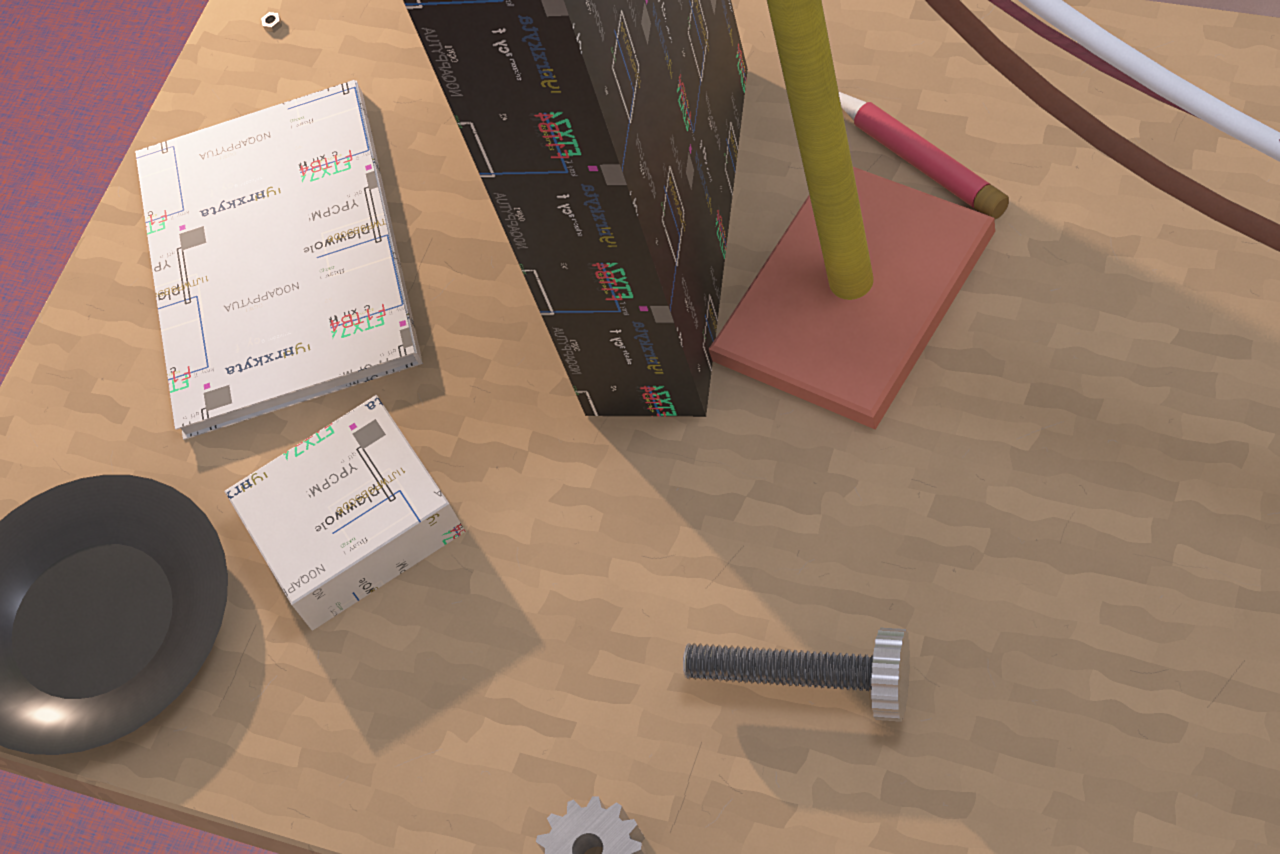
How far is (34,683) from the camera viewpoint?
3.229 ft

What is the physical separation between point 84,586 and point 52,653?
1.39 inches

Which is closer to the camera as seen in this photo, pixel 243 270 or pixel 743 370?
pixel 743 370

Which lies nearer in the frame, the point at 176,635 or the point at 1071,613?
the point at 1071,613

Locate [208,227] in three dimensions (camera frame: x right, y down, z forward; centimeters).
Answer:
(-22.2, -10.2, 109.1)

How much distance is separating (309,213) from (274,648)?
0.24 meters

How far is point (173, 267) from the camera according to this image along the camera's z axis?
3.551 feet

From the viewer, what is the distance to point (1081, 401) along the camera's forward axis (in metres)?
0.95

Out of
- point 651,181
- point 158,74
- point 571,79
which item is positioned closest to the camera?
point 571,79

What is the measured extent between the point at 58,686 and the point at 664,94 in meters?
0.39

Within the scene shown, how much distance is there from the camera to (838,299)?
98.8 cm

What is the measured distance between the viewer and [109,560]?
1.01 metres

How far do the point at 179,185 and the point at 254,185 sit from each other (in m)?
0.04

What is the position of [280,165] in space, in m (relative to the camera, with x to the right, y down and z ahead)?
(-0.187, -0.136, 1.102)

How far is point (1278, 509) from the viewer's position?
2.983 feet

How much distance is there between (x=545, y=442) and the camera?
99.9 centimetres

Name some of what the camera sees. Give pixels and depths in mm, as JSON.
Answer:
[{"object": "box", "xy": [344, 512], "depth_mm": 967}, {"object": "book", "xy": [274, 260], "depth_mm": 1072}]

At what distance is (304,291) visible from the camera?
1.06m
